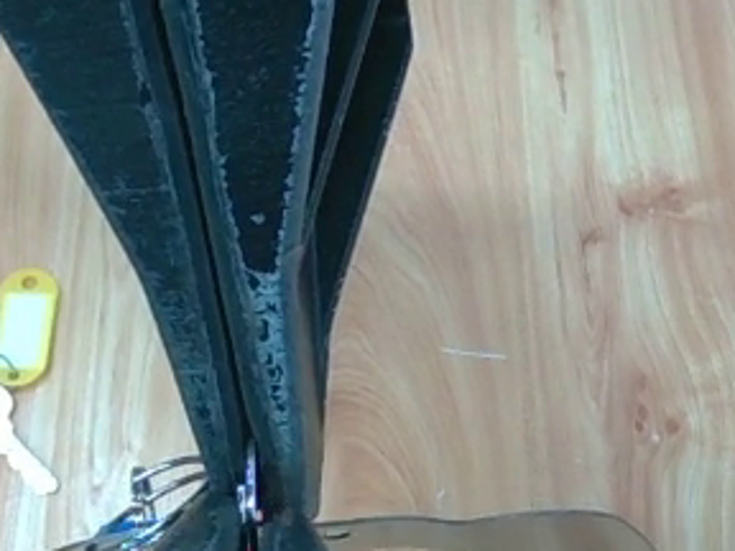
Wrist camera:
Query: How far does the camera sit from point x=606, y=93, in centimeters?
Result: 45.3 centimeters.
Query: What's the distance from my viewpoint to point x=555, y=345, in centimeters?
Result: 39.9 centimeters.
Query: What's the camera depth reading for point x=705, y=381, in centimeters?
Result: 39.4 centimeters.
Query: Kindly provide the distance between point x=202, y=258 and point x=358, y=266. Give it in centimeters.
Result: 28.4 centimeters.
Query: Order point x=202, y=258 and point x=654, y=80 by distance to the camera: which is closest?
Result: Point x=202, y=258.
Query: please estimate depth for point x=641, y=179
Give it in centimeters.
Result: 43.4 centimeters.
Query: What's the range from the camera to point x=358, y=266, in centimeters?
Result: 41.3 centimeters.
